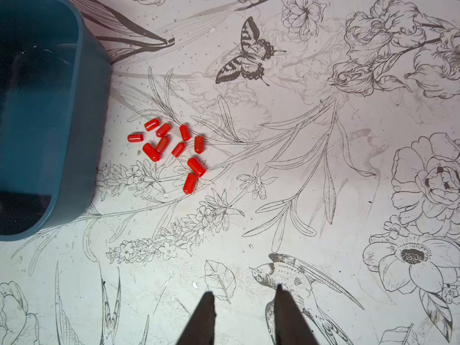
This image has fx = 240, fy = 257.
the dark teal storage box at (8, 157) horizontal side vs hand: left
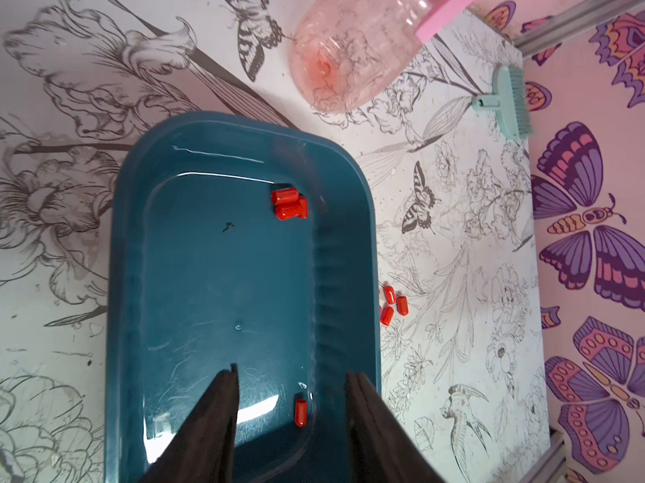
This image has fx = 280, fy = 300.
the pink bottle horizontal side vs hand: right
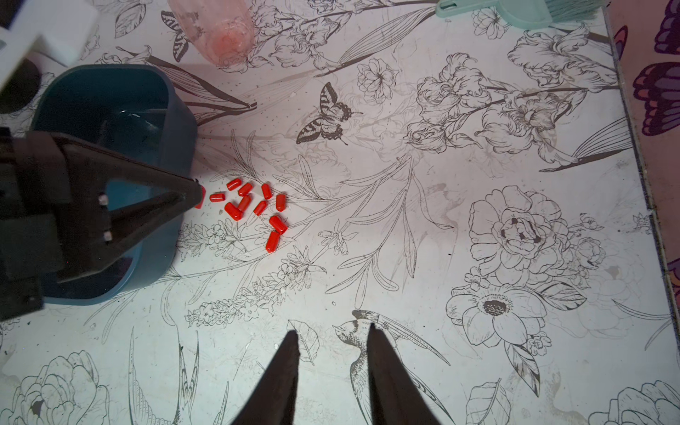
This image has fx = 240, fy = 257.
the teal hand brush horizontal side vs hand: right
